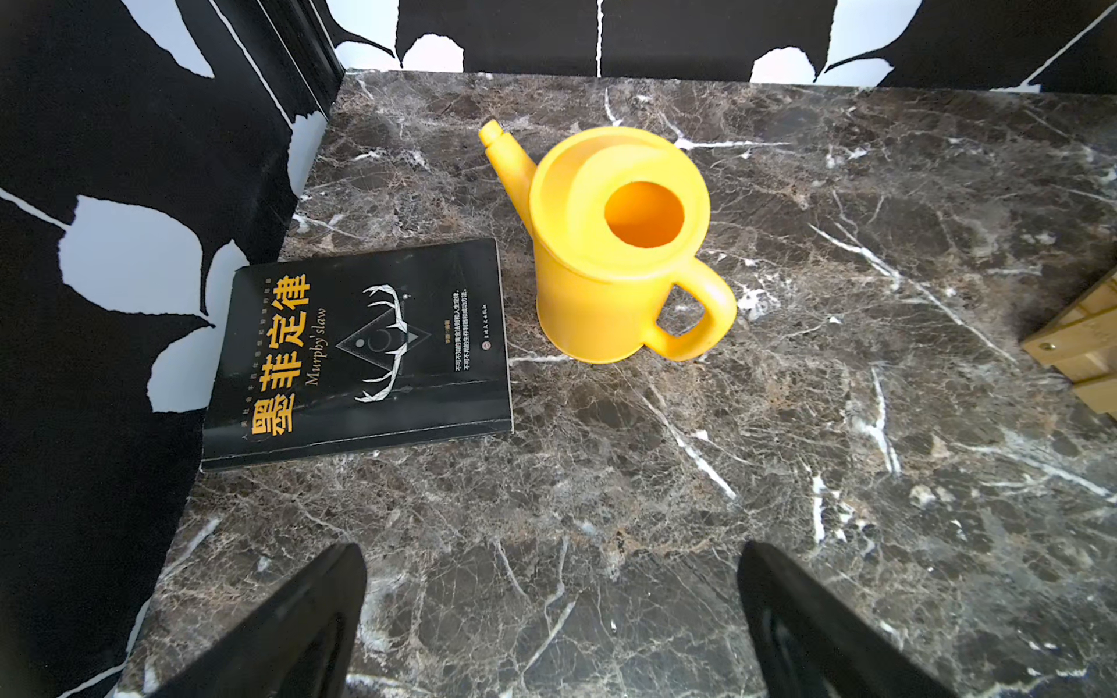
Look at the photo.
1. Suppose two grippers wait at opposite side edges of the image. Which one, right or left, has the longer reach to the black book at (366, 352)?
right
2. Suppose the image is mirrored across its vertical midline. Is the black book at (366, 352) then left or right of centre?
right
